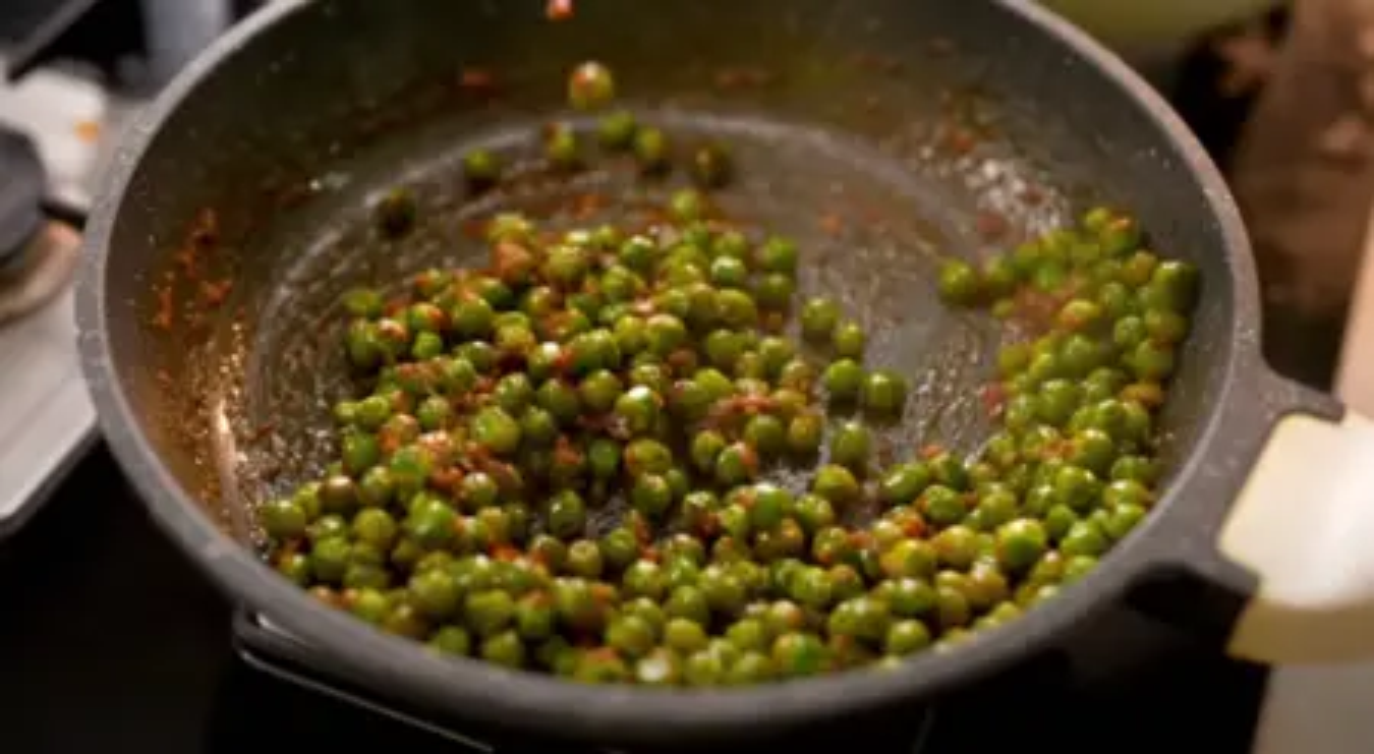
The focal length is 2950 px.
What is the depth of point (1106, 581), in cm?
51.4
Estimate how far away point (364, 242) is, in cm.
64.2
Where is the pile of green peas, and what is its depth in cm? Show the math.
Location: (719, 450)
Edges: (261, 514), (1158, 404)
Apparent span = sqrt((1158 - 261)^2 + (514 - 404)^2) = 904 px
Real span ≈ 18.0 cm
Depth = focal length * real span / apparent span = 2950 * 18.0 / 904 = 58.7 cm
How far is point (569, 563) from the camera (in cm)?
56.7
